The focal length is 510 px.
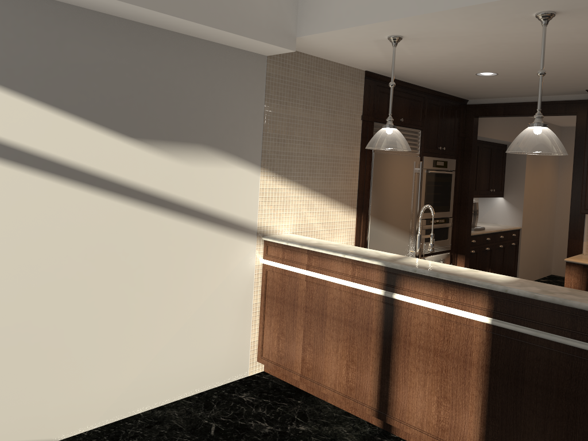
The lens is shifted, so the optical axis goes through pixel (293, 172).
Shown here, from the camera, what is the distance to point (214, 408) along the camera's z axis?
3.40 m

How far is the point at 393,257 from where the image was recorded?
335 centimetres

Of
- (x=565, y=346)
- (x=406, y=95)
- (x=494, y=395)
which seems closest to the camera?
(x=565, y=346)

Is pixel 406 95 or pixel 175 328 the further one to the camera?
pixel 406 95

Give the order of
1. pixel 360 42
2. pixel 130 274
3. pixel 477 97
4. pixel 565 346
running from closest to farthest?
1. pixel 565 346
2. pixel 130 274
3. pixel 360 42
4. pixel 477 97

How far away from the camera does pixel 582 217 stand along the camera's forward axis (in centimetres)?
538

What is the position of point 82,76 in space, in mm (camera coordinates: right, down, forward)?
(-1209, -553, 2905)

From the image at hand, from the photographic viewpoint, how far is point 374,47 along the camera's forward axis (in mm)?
3869

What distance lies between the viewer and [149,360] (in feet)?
10.9

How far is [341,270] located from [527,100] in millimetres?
3669

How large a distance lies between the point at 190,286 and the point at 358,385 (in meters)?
1.30

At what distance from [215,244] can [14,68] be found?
171 cm

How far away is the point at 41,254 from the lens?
2.80 metres

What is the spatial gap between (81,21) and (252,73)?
130 cm

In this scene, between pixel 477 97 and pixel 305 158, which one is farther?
pixel 477 97

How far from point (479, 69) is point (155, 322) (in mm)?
3354

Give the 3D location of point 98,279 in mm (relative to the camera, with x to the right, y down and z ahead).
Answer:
(-1172, 640, 3038)

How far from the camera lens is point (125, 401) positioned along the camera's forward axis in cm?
321

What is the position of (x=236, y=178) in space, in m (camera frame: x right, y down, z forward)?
(-0.43, 0.05, 3.75)

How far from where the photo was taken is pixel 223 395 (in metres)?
3.59

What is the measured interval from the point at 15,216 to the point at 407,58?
3.06 metres

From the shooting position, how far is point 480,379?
109 inches

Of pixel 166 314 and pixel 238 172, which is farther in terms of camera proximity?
pixel 238 172
